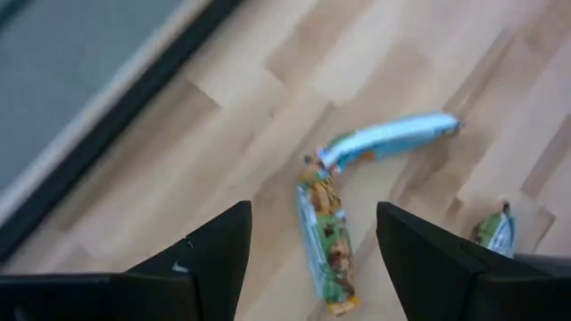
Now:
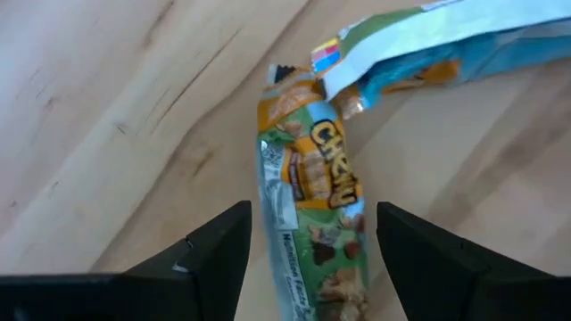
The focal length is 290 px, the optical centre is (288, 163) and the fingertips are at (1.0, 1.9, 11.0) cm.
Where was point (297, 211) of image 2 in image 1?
[316, 215]
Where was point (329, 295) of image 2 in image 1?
[333, 252]
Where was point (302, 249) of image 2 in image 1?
[320, 231]
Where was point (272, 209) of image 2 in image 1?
[305, 216]
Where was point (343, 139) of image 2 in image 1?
[333, 185]
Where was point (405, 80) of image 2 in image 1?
[354, 160]
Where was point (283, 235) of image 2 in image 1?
[311, 227]
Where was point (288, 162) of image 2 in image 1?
[311, 194]
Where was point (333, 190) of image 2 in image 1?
[330, 205]
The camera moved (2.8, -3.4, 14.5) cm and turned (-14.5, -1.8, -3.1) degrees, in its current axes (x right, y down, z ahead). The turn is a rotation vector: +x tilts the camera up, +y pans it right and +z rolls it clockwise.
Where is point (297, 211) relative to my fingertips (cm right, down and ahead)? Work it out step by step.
Same point in image 1: (316, 215)
Lens distortion: small
With the camera's turn undone = (316, 215) rotated by (14.5, 1.8, 3.1) degrees = (324, 143)
Disparity in y = 143 - 211 = -68 px
Pixels from centre = 143 - 163 = -20 px
Depth = (focal length × move down - pixels from centre × move ahead) / disparity = (290 × (-3.4) - (-20) × 14.5) / (-68) = (-986 - (-290)) / (-68) = -696 / (-68) = 10.2 cm
Right of the camera = (x - centre x) × depth / focal length = (297 - 288) × 10.2 / 290 = 0.3 cm
Down from the camera = (y - centre y) × depth / focal length = (211 - 163) × 10.2 / 290 = 1.7 cm
From the fingertips = (right, down, depth) - fingertips = (0.3, 1.7, 10.2) - (1.0, 1.9, 11.0) = (-0.7, -0.2, -0.8) cm
If I closed now, would that point be between the fingertips? yes
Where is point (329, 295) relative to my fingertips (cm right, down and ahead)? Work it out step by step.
Same point in image 1: (333, 252)
Lens distortion: small
With the camera's turn undone = (333, 252) rotated by (14.5, 1.8, 3.1) degrees = (337, 179)
Disparity in y = 179 - 295 = -116 px
Pixels from centre = 179 - 163 = 16 px
Depth = (focal length × move down - pixels from centre × move ahead) / disparity = (290 × (-3.4) - 16 × 14.5) / (-116) = (-986 - 232) / (-116) = -1218 / (-116) = 10.5 cm
Right of the camera = (x - centre x) × depth / focal length = (329 - 288) × 10.5 / 290 = 1.5 cm
Down from the camera = (y - centre y) × depth / focal length = (295 - 163) × 10.5 / 290 = 4.8 cm
From the fingertips = (right, down, depth) - fingertips = (1.5, 4.8, 10.5) - (1.0, 1.9, 11.0) = (0.5, 2.9, -0.5) cm
If I closed now, would that point be between the fingertips? no
